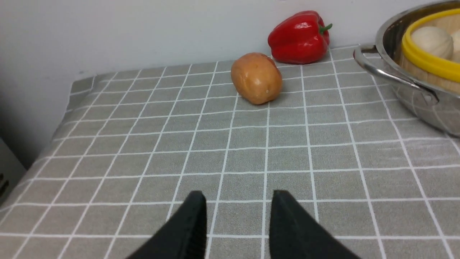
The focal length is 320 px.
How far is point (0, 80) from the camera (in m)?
0.625
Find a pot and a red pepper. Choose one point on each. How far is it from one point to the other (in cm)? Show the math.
Pot: at (432, 101), depth ≈ 30.8 cm
Red pepper: at (299, 36), depth ≈ 46.9 cm
Difference across the image ≈ 14.3 cm
Depth difference = 46.9 − 30.8 = 16.1 cm
Distance = √(difference across the image² + depth difference²) = √(14.3² + 16.1²) = 21.5 cm
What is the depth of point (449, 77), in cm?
29.6
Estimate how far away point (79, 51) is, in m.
0.577
